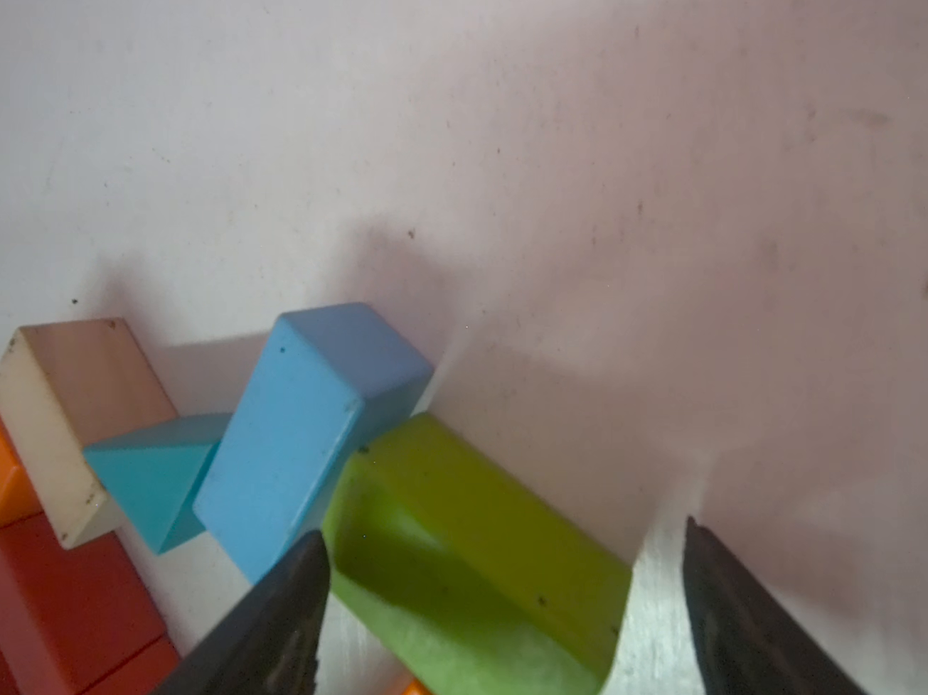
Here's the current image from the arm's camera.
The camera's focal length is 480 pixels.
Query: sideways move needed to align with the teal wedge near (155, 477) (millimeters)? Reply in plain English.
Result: I need to move sideways to line up with the teal wedge near (155, 477), and the move is 94 millimeters left.
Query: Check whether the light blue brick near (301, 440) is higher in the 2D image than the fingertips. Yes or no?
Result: Yes.
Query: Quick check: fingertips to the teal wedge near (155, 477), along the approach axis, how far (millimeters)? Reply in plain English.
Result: The along-axis distance from the fingertips to the teal wedge near (155, 477) works out to 27 millimeters.
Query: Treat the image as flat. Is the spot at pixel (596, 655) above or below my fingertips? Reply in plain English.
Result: The spot at pixel (596, 655) appears below the fingertips in the image.
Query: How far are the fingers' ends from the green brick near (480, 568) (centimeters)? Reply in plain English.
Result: The distance separating the green brick near (480, 568) from the fingertips is 0.8 centimeters.
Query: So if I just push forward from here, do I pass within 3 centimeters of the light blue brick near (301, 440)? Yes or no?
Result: No
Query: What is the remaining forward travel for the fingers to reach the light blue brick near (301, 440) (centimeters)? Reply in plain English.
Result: For the fingertips to be even with the light blue brick near (301, 440), the arm must advance 1.7 centimeters.
